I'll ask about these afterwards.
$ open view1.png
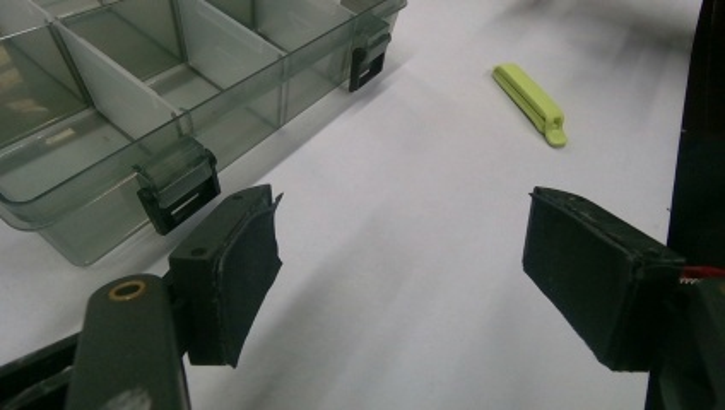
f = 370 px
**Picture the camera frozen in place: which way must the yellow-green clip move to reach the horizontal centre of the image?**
Left.

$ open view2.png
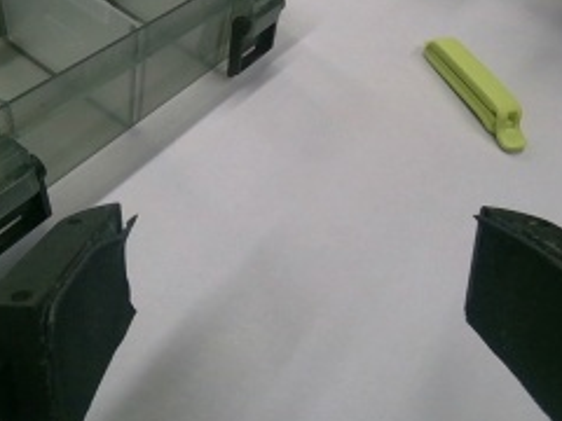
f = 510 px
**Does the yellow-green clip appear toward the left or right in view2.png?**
Right.

